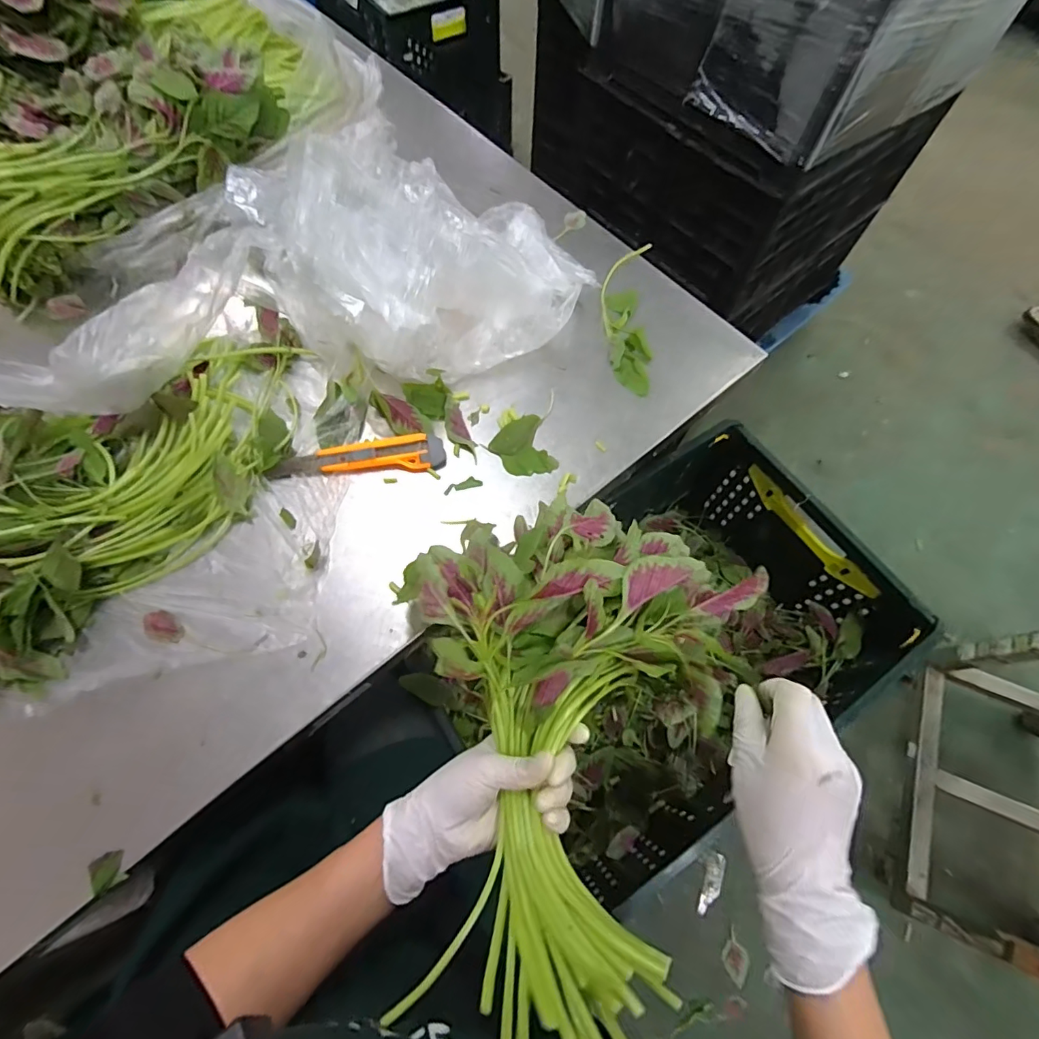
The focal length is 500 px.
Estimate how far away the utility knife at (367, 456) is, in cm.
55.7
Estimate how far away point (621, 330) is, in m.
0.646
